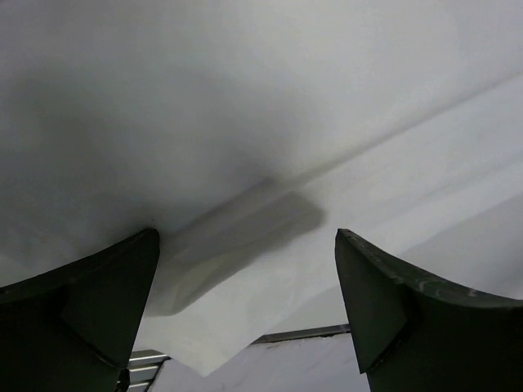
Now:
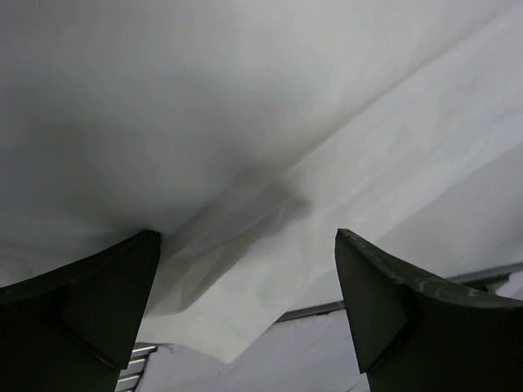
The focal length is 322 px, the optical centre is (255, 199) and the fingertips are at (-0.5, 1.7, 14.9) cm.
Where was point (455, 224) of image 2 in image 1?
[456, 258]
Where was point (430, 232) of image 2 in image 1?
[432, 262]
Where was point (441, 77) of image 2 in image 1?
[451, 129]
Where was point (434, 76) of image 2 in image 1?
[445, 127]
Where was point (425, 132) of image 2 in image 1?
[433, 173]
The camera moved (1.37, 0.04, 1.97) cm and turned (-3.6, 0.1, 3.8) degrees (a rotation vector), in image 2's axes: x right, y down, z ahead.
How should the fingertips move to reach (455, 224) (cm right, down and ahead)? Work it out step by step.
Match in image 1: (456, 258)
Lens distortion: small
Without the rotation = (456, 258) rotated by (3.6, -0.1, -3.8) degrees = (456, 224)
Parallax in x = 456 - 455 = 1 px, too small to triangulate
Estimated depth ~ 27.0 cm
Right of the camera ~ 17.0 cm
Down from the camera ~ 2.2 cm
Offset = (right, down, depth) - fingertips = (17.0, 2.2, 27.0) - (-0.5, 1.7, 14.9) = (17.5, 0.5, 12.1) cm
Between the fingers? no
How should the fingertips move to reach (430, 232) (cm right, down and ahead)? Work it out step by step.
Match in image 1: (432, 262)
Lens distortion: small
Without the rotation = (432, 262) rotated by (3.6, -0.1, -3.8) degrees = (433, 230)
Parallax in x = 433 - 430 = 3 px, too small to triangulate
Estimated depth ~ 25.9 cm
Right of the camera = (x - centre x) * depth / focal length = (430 - 255) * 25.9 / 322 = 14.1 cm
Down from the camera = (y - centre y) * depth / focal length = (232 - 199) * 25.9 / 322 = 2.7 cm
Offset = (right, down, depth) - fingertips = (14.1, 2.7, 25.9) - (-0.5, 1.7, 14.9) = (14.6, 1.0, 11.0) cm
Between the fingers? no
